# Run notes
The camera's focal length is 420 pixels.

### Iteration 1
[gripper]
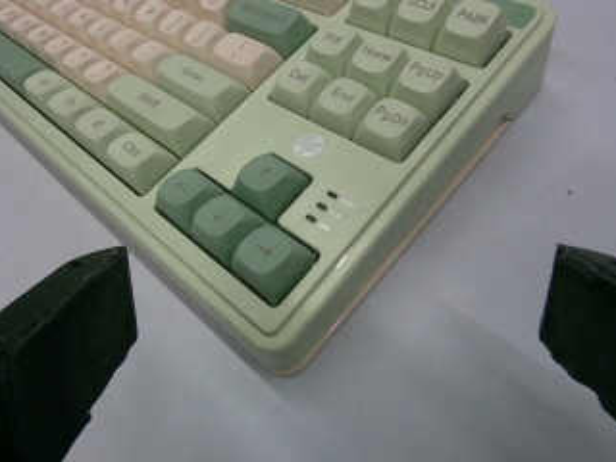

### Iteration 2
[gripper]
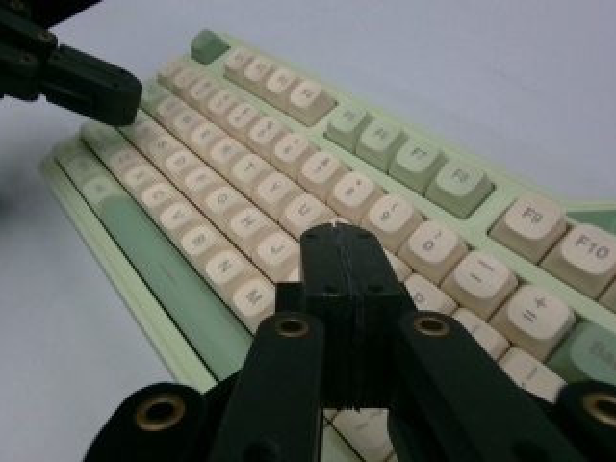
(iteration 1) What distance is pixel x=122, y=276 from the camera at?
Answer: Pixel x=122, y=276 sits about 0.083 m away.
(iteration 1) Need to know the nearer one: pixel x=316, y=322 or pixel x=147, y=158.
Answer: pixel x=316, y=322

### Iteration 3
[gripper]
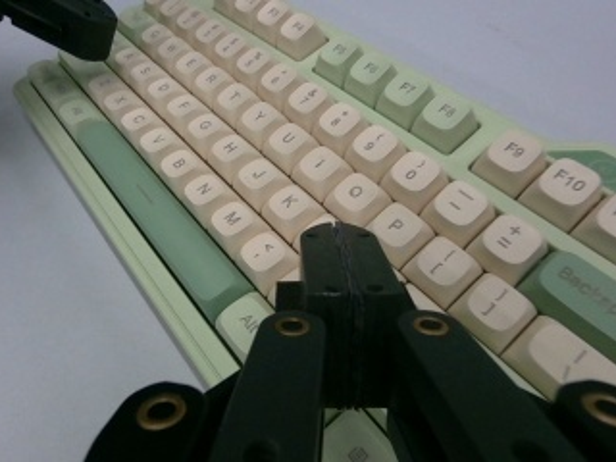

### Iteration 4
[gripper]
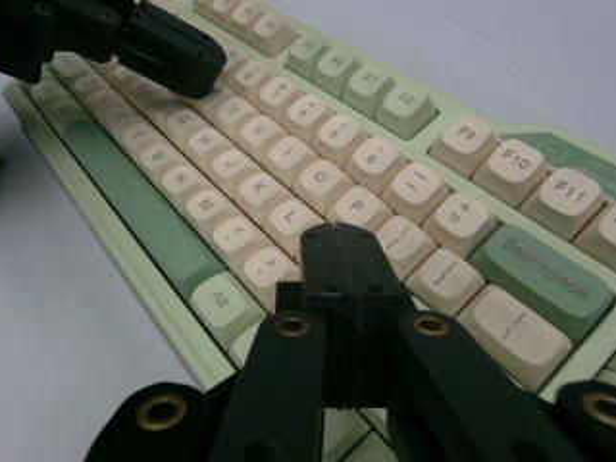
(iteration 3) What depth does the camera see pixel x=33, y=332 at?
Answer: Around 0.165 m.
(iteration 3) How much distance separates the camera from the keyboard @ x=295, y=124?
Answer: Approximately 0.174 m.
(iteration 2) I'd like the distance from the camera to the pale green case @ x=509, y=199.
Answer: It's 0.154 m away.
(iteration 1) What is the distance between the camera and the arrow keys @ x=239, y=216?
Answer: Around 0.120 m.
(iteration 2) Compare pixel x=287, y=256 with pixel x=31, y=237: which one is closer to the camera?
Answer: I'd say pixel x=287, y=256.
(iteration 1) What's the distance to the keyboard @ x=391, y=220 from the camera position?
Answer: Looks like 0.120 m.
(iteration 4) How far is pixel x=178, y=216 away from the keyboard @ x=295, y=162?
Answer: Just about 0.050 m.
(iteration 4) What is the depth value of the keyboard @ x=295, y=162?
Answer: 0.161 m or so.
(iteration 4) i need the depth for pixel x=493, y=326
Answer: About 0.118 m.
